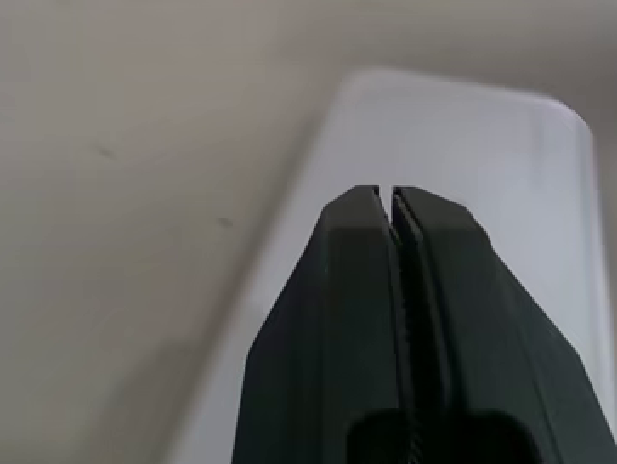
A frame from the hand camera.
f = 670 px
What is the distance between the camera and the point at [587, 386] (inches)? 2.6 inches
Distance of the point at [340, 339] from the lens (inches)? 2.6 inches
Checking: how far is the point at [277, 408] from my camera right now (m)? 0.064 meters
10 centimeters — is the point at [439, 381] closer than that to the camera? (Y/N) Y
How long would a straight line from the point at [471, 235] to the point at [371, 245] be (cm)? 1.2 centimeters
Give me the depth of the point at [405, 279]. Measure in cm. 7.8 centimeters
